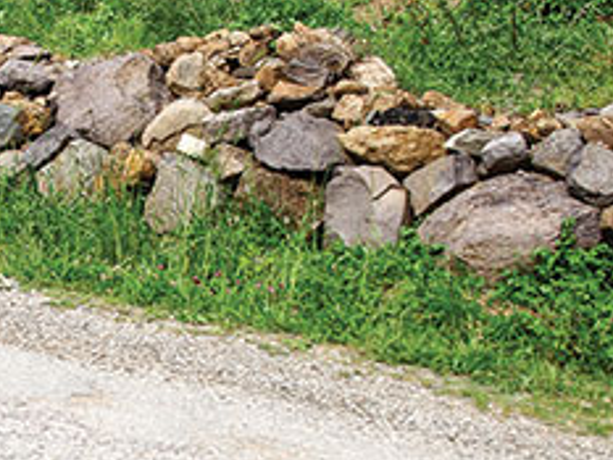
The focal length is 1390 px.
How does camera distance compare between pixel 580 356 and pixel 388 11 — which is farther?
pixel 388 11

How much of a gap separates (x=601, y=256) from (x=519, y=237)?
43cm

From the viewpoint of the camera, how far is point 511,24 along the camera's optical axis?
1041 centimetres

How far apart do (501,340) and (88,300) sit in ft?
7.67

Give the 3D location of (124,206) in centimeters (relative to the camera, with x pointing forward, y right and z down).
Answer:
(914, -118, -16)

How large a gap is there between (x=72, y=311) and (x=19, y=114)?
106 inches

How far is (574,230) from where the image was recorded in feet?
26.5

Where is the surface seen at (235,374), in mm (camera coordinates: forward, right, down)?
(6896, -347, 707)

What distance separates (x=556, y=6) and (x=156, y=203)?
140 inches

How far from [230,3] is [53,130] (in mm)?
2301

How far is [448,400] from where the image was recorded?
678 cm

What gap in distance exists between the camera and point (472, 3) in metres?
10.9

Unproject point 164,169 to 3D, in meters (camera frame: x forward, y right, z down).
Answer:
(9.24, -0.93, -0.40)

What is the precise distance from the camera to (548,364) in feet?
24.0

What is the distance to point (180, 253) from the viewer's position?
8.61 m

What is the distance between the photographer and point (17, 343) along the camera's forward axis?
7225mm

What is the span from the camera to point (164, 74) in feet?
32.9

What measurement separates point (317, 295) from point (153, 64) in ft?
9.20

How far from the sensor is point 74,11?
12.4 meters
